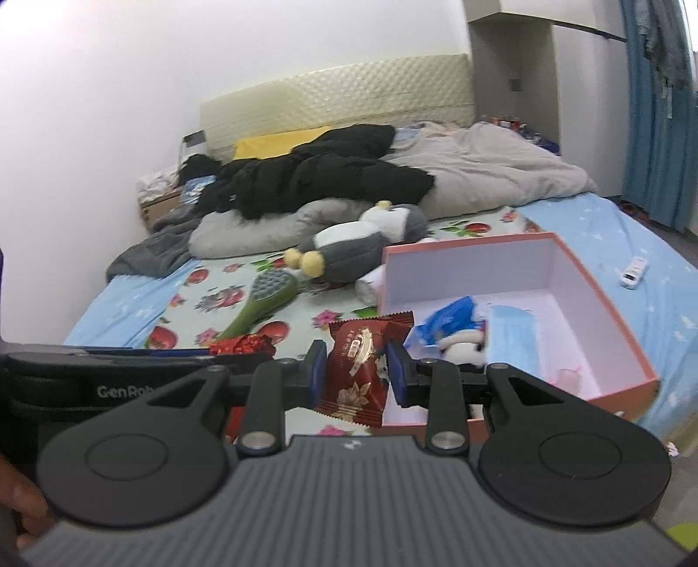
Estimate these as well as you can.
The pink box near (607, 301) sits 321 millimetres from the camera.
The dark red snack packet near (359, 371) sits 143 millimetres from the camera.
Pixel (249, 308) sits 620 millimetres from the camera.
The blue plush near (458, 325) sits 477 millimetres from the camera.
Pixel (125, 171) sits 1588 millimetres from the camera.
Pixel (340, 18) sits 1648 millimetres from the camera.
